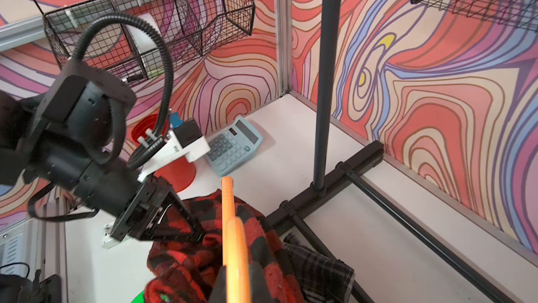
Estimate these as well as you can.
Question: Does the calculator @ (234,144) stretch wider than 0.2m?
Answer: No.

